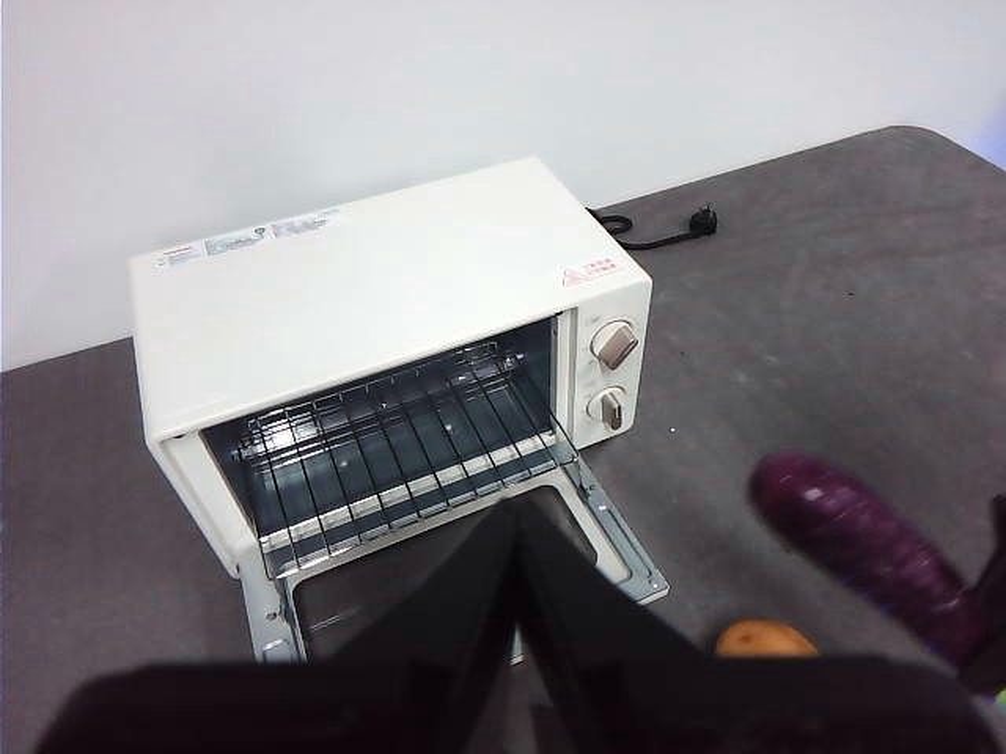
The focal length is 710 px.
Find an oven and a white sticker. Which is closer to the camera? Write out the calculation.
Oven: at (374, 368), depth ~ 47.0 cm
White sticker: at (599, 267), depth ~ 53.3 cm
Comparison: 47.0 < 53.3
Closer to the camera: oven
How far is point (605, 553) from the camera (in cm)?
55.4
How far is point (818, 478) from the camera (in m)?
0.370
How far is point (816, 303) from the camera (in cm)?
81.2
